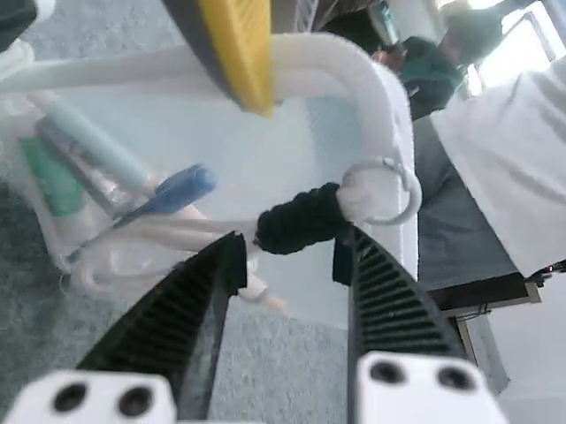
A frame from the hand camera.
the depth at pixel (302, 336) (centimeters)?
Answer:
Around 48.3 centimeters.
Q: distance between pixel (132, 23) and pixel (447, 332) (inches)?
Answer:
Roughly 16.9 inches.
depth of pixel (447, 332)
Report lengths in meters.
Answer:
0.090 meters.
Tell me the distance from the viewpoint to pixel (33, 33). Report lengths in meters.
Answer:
That's 0.303 meters.
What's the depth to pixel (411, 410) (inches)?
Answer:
2.7 inches from the camera.
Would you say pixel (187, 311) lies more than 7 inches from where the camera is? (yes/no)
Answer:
No.
